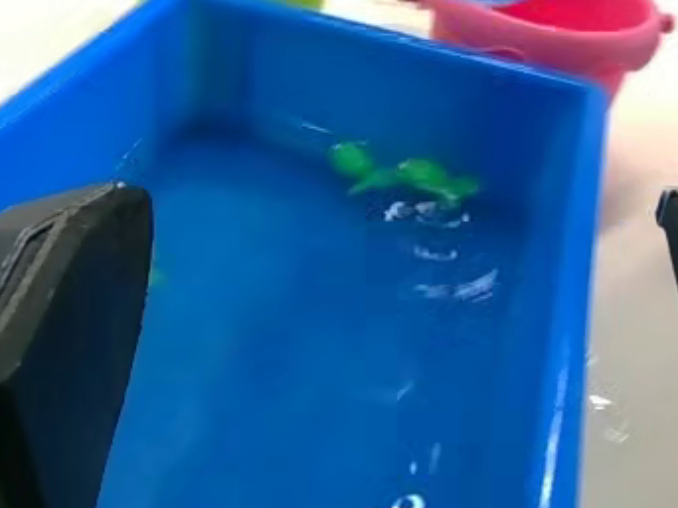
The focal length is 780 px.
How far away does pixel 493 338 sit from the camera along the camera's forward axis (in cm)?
29.2

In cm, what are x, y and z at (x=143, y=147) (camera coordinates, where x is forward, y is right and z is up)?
(34.2, -8.4, 4.6)

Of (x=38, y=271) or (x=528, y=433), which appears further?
(x=528, y=433)

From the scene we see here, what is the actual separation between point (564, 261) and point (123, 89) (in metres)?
0.189

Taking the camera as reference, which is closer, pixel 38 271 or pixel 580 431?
pixel 38 271

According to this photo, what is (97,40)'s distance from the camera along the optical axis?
30.7 centimetres

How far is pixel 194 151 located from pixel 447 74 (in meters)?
0.123

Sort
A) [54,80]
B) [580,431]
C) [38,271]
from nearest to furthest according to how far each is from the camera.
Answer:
[38,271] < [580,431] < [54,80]

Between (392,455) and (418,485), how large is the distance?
0.013m

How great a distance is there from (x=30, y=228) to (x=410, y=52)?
28.5 cm

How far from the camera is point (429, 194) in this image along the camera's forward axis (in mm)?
357

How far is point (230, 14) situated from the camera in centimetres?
35.8

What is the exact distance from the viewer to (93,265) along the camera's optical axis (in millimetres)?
75

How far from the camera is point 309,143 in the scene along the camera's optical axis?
14.63 inches

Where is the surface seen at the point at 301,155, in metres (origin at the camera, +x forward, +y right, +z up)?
(0.373, -0.017, 0.047)

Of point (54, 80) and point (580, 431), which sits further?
point (54, 80)

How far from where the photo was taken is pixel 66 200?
81 millimetres

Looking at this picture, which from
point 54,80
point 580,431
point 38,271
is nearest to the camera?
point 38,271

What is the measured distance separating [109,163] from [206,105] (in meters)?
0.073

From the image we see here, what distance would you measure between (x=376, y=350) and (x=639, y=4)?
245 mm

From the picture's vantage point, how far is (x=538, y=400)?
0.202 meters

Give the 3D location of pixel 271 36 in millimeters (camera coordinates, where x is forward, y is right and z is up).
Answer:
(357, -30, 99)

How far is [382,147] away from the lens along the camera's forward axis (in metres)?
0.362
